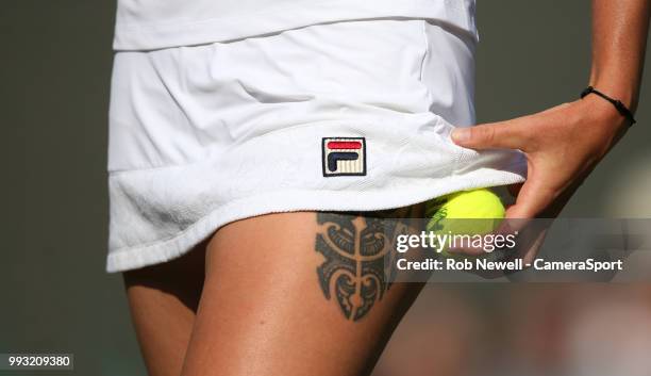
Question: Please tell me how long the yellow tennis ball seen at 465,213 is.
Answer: ~0.07 m

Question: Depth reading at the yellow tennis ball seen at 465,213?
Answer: ~1.30 m

